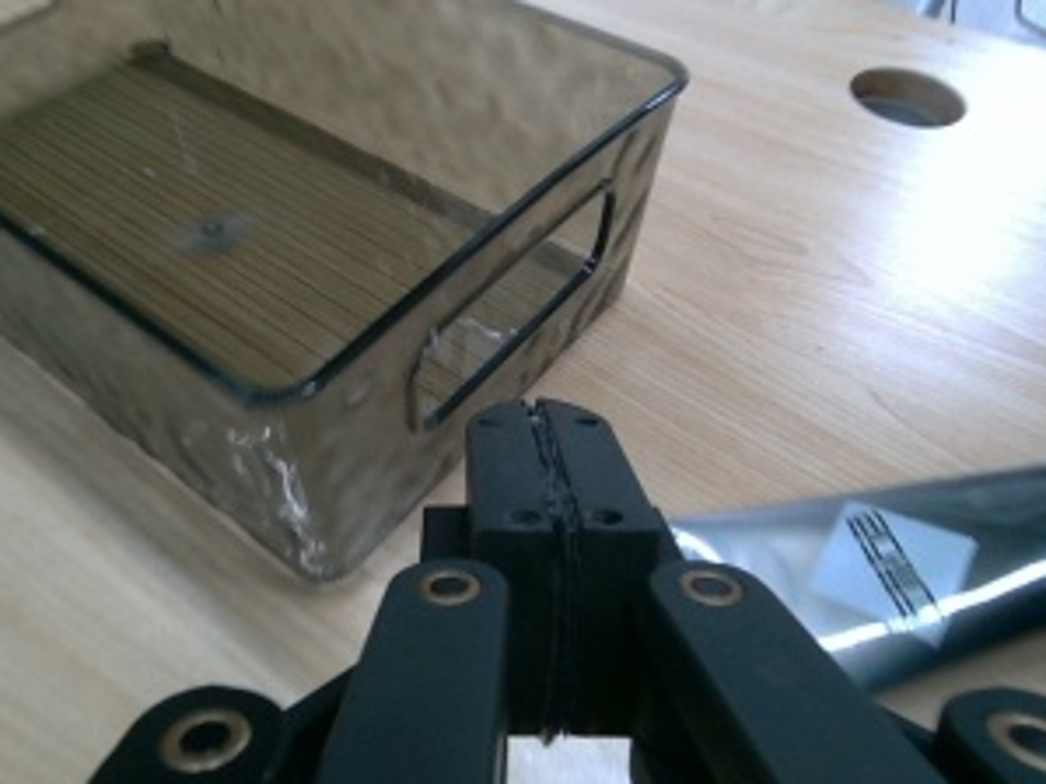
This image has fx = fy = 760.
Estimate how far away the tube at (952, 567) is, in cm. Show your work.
Actual size ≈ 4.2 cm
Endpoints: (940, 480), (965, 653)
Size in the image = √((965 - 940)² + (653 - 480)²) = 175 px
Depth = focal length × actual size / size in the image = 760 × 4.2 / 175 = 18.2 cm
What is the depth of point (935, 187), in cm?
29.9
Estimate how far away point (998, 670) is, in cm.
18.5
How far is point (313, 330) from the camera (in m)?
0.248
